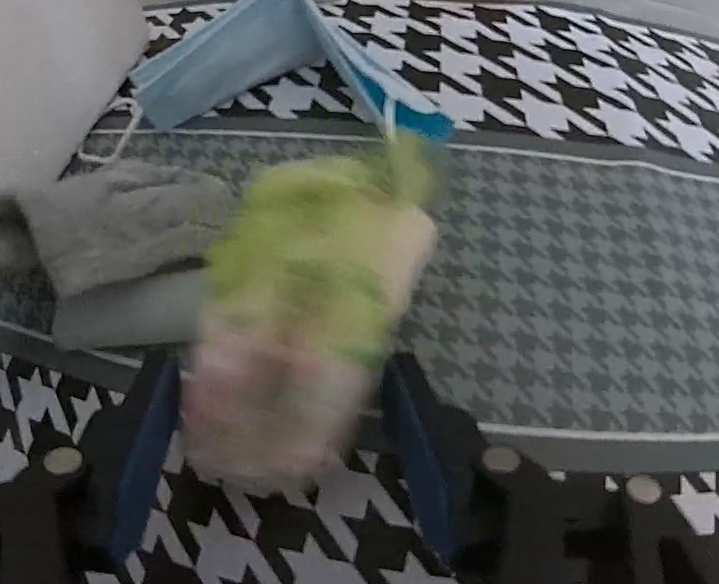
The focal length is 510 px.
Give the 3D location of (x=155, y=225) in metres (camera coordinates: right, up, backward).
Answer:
(-0.060, 0.019, -0.140)

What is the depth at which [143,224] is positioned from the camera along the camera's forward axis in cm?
13.9

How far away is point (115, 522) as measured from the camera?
0.066m

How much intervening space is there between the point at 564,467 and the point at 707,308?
7.5 centimetres

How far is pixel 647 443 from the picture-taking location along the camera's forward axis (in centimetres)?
11.9

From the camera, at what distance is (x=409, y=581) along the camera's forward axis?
106 mm

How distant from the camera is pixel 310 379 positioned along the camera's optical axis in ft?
0.319

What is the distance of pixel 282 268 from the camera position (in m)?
0.100

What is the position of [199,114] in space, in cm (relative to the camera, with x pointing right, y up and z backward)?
(-6.9, 7.7, -20.2)

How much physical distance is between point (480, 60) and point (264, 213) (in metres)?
0.160

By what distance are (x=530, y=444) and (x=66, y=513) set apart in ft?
0.347

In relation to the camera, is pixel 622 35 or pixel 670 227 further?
pixel 622 35

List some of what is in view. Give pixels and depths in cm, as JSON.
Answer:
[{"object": "blurred plush toy", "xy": [303, 282], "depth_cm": 10.0}]

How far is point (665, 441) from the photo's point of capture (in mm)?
118

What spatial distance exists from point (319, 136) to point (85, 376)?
12.2 cm

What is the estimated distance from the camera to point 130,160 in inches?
7.62

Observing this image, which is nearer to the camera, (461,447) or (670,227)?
(461,447)

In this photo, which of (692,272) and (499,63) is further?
(499,63)
